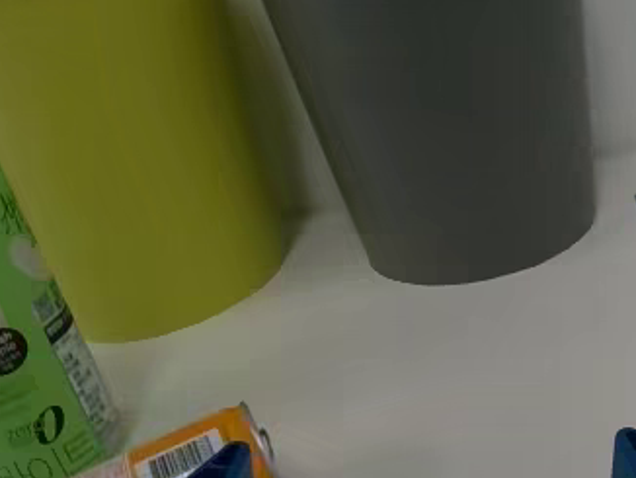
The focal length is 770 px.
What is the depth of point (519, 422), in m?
0.328
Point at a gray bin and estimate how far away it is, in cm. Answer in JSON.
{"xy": [437, 45], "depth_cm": 38.8}
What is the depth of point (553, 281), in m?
0.433
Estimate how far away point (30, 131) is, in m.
0.420
